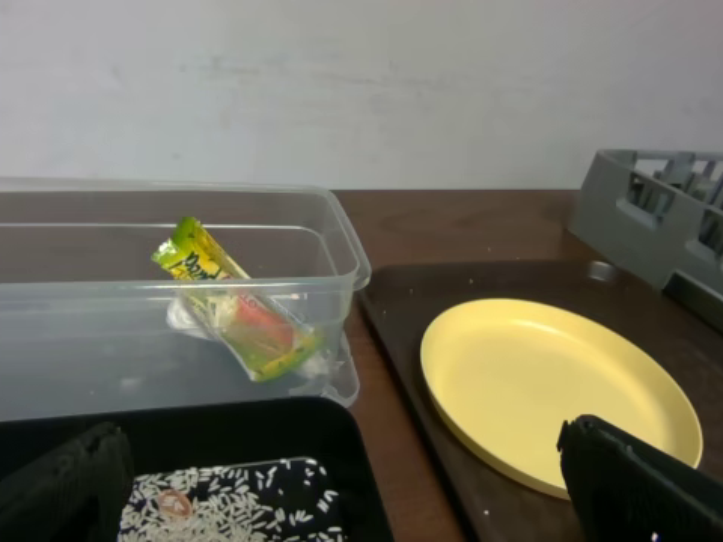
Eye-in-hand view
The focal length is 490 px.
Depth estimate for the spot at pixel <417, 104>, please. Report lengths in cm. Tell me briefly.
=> The spot at pixel <417, 104> sits 61.1 centimetres from the camera.
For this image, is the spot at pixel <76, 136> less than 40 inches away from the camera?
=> Yes
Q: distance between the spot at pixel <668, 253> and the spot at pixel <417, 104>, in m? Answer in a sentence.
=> As the crow flies, the spot at pixel <668, 253> to the spot at pixel <417, 104> is 0.324 metres.
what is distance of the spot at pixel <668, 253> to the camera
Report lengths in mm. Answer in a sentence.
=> From the lens, the spot at pixel <668, 253> is about 501 millimetres away.
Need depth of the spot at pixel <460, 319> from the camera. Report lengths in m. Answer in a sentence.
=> The spot at pixel <460, 319> appears at a camera distance of 0.393 metres.
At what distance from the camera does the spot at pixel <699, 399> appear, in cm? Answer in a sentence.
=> The spot at pixel <699, 399> has a depth from the camera of 37.2 centimetres.
